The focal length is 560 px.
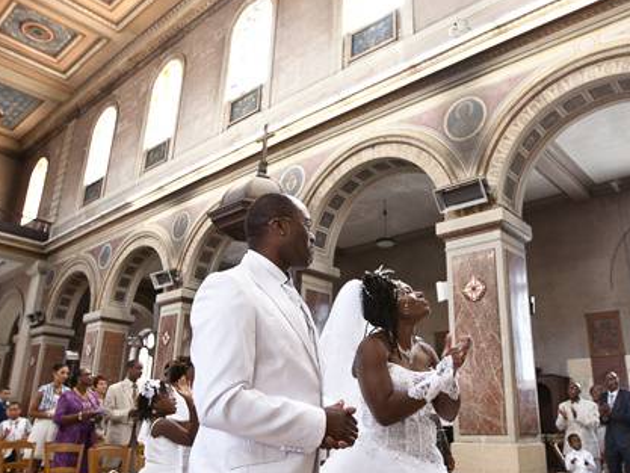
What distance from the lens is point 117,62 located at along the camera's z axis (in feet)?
47.2

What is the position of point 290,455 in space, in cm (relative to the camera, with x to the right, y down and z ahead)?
(-6, 57, 148)

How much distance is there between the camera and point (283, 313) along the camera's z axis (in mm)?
1650

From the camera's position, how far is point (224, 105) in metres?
10.8

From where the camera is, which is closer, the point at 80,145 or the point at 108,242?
the point at 108,242

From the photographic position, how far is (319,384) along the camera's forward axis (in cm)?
167

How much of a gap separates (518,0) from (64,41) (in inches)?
458

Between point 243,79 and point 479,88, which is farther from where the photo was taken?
point 243,79

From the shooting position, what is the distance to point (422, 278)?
12962mm

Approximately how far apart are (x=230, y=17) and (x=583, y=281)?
28.8 feet

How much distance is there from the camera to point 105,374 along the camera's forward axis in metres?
11.5

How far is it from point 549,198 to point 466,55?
17.7ft

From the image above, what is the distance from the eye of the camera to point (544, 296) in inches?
427

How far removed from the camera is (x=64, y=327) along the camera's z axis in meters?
13.8

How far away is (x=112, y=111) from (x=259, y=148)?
23.1 feet

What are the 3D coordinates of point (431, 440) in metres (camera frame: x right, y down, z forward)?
(0.49, 0.84, 2.29)

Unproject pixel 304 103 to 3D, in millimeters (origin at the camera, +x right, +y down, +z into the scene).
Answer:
(-140, -2130, 9030)

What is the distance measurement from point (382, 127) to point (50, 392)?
6298mm

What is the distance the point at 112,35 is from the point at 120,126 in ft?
7.09

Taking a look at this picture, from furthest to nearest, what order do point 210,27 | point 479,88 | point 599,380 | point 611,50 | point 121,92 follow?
point 121,92 > point 210,27 > point 599,380 > point 479,88 > point 611,50

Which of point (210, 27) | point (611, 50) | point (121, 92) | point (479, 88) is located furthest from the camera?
point (121, 92)

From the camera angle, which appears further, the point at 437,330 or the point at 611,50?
the point at 437,330

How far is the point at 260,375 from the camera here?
157cm
